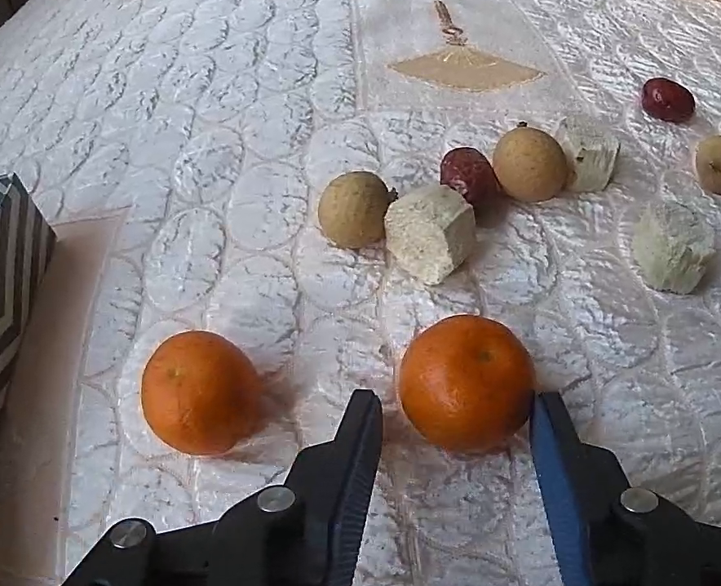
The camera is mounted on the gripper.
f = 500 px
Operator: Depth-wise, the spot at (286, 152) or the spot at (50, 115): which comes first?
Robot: spot at (286, 152)
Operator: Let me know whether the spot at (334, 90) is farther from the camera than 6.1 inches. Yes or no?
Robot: Yes.
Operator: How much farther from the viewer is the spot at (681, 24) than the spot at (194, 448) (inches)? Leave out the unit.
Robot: 5.7
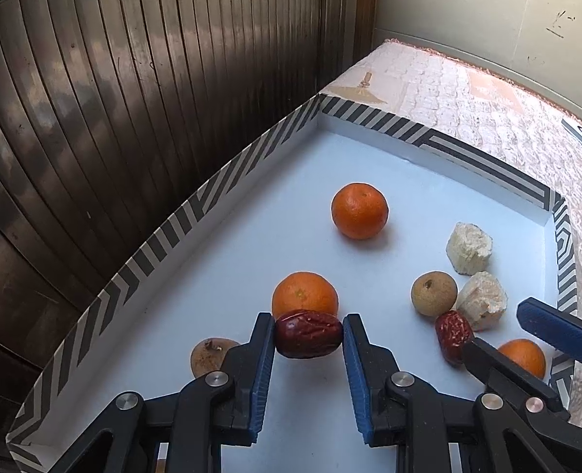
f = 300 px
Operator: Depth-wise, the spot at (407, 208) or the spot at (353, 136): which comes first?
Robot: spot at (407, 208)
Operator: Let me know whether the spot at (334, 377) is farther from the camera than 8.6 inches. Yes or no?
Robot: No.
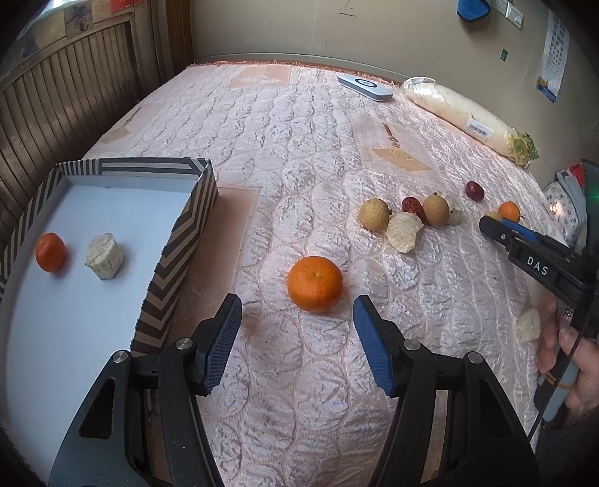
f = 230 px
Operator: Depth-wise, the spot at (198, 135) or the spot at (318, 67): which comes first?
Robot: spot at (198, 135)
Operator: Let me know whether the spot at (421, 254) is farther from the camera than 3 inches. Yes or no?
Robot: Yes.
